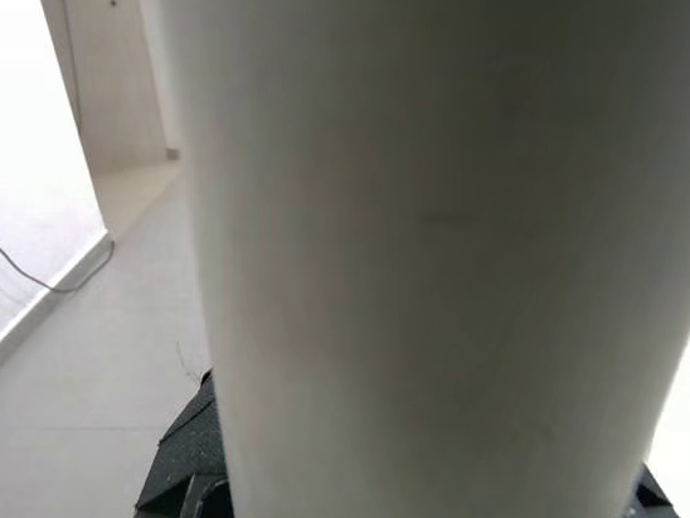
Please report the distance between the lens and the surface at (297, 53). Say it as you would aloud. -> forty-three millimetres
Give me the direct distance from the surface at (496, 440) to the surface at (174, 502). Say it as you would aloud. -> forty-one millimetres
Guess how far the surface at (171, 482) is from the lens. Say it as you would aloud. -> sixty-five millimetres
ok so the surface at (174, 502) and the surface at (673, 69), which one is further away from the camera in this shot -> the surface at (174, 502)
